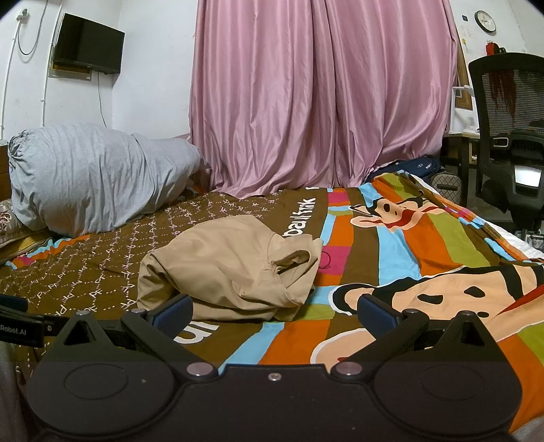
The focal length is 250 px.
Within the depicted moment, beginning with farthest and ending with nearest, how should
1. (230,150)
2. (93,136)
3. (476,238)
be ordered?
(230,150) > (93,136) > (476,238)

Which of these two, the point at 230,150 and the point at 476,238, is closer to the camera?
the point at 476,238

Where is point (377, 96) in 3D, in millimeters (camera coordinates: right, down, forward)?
(595, -798, 1237)

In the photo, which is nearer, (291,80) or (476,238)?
(476,238)

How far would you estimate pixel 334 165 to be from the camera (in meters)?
1.415

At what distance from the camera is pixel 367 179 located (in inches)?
52.87

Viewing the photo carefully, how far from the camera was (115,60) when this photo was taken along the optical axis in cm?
142.5

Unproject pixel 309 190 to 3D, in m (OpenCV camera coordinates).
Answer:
(0.161, -0.209, 1.207)

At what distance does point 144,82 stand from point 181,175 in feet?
3.735

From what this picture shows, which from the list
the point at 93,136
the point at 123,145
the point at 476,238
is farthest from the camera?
the point at 123,145

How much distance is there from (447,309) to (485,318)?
55 mm

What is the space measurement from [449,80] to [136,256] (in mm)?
1837

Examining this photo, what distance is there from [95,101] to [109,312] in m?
1.969

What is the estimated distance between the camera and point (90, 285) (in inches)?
17.09

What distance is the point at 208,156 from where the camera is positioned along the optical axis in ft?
5.008

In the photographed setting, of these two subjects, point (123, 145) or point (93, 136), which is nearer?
point (93, 136)

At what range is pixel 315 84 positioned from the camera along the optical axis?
1.244m

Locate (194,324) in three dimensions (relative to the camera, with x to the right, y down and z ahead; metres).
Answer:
(-0.109, 0.122, 0.313)

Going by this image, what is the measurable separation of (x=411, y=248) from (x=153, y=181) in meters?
1.018

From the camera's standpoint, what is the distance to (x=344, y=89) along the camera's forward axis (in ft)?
4.128

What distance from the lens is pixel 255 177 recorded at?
1253 mm

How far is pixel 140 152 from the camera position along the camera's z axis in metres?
1.041

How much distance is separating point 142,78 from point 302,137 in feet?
4.614
